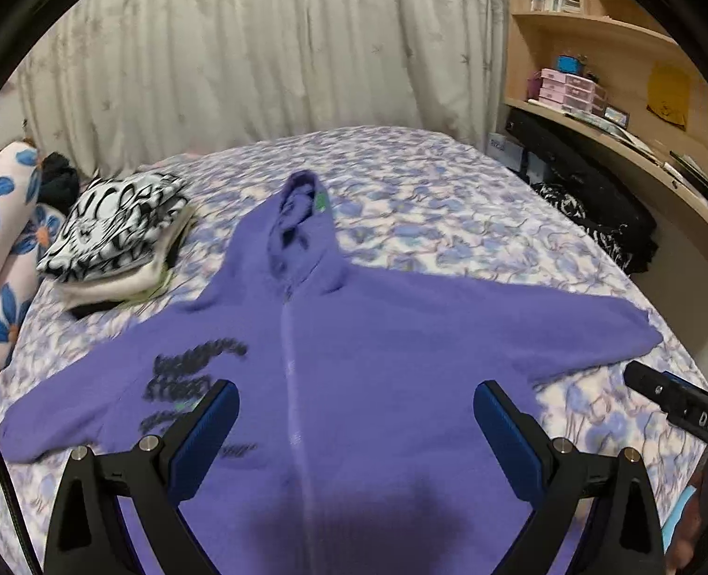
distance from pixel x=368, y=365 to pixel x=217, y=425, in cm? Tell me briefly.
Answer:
The segment joining pixel x=368, y=365 and pixel x=217, y=425 has a length of 22.8 cm.
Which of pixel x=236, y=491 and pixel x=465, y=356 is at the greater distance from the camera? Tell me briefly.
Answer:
Of the pair pixel x=236, y=491 and pixel x=465, y=356, the one farther out is pixel x=465, y=356.
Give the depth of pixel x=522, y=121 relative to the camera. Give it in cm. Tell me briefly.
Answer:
From where the picture was taken, pixel x=522, y=121 is about 90.9 cm away.
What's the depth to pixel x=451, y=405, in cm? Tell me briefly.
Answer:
Along the camera's viewing axis, pixel x=451, y=405 is 26.7 cm out.
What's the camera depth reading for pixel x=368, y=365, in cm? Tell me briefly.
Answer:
The distance between the lens and pixel x=368, y=365 is 30.2 cm.
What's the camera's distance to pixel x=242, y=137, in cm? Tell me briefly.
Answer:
From the lens, pixel x=242, y=137 is about 112.0 cm away.
